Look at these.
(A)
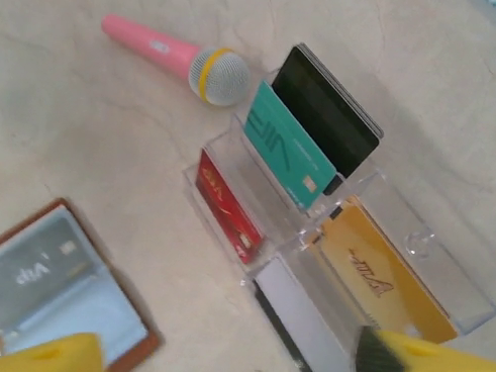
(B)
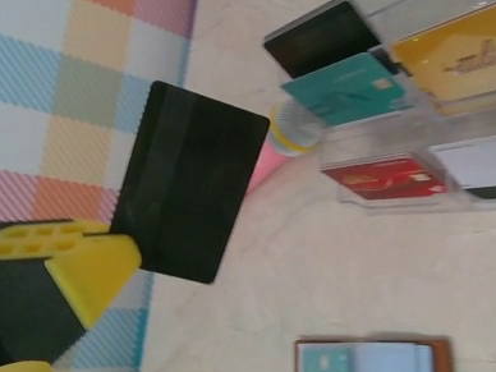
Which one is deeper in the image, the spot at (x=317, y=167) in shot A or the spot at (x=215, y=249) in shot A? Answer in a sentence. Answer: That's the spot at (x=215, y=249) in shot A.
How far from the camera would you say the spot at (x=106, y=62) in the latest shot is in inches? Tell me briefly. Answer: 30.1 inches from the camera.
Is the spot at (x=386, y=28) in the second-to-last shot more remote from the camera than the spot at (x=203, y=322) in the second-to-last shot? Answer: yep
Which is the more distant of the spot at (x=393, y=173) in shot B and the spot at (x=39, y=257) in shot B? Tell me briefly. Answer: The spot at (x=393, y=173) in shot B.
